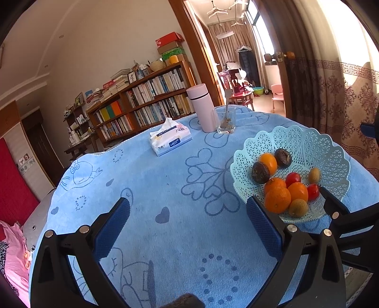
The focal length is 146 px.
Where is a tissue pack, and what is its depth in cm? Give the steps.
Location: (169, 140)
Endpoints: (150, 143), (184, 125)
Size in the image = √((184 - 150)² + (143 - 125)²) = 38 px
True size ≈ 12.3 cm
Depth = focal length · true size / size in the image = 146 · 12.3 / 38 = 47.3 cm
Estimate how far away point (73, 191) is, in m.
0.375
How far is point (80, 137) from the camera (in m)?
2.082
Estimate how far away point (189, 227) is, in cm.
21.9
